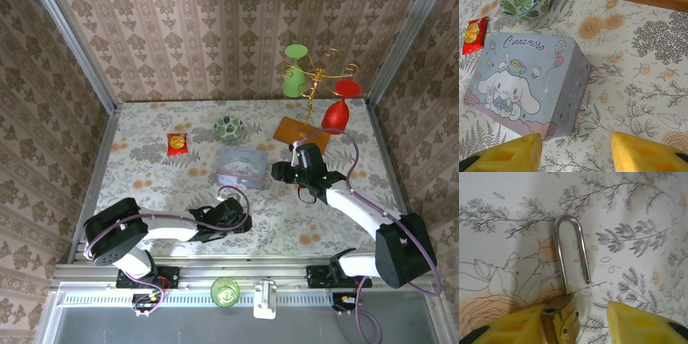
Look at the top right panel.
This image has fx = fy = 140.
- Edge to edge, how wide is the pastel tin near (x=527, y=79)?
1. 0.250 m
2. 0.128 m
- 2. 0.128 m
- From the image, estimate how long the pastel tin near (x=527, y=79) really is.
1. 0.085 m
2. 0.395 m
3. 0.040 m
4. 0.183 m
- 4. 0.183 m
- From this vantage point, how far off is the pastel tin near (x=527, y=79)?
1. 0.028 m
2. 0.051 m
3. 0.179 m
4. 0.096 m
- 3. 0.179 m
